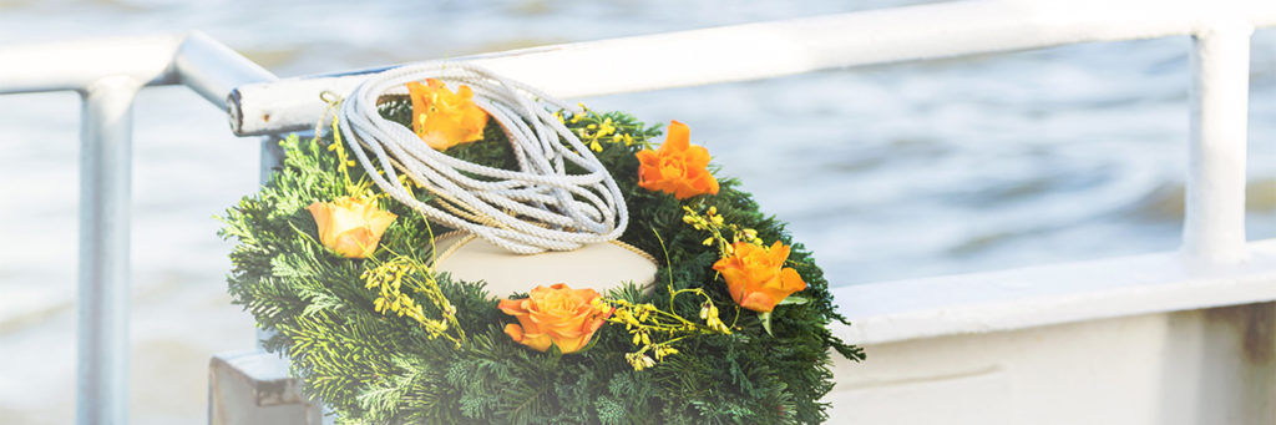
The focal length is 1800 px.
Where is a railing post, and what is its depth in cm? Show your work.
Location: (1219, 146)
Edge pixels: (1214, 261), (1224, 25)
Size in the image = √((1224 - 1214)² + (261 - 25)²) = 236 px
Physical size ≈ 20.6 cm
Depth = focal length × physical size / size in the image = 1800 × 20.6 / 236 = 157.1 cm
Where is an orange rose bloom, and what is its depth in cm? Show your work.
Location: (555, 318)
Edge pixels: (506, 325), (609, 315)
Size in the image = √((609 - 506)² + (325 - 315)²) = 103 px
Physical size ≈ 6.3 cm
Depth = focal length × physical size / size in the image = 1800 × 6.3 / 103 = 110.1 cm
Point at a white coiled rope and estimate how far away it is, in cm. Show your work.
Location: (485, 188)
Edge pixels: (342, 104), (628, 221)
Size in the image = √((628 - 342)² + (221 - 104)²) = 309 px
Physical size ≈ 20.6 cm
Depth = focal length × physical size / size in the image = 1800 × 20.6 / 309 = 120.0 cm
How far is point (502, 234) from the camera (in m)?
1.17
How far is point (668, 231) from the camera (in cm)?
123.5
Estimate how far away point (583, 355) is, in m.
1.10
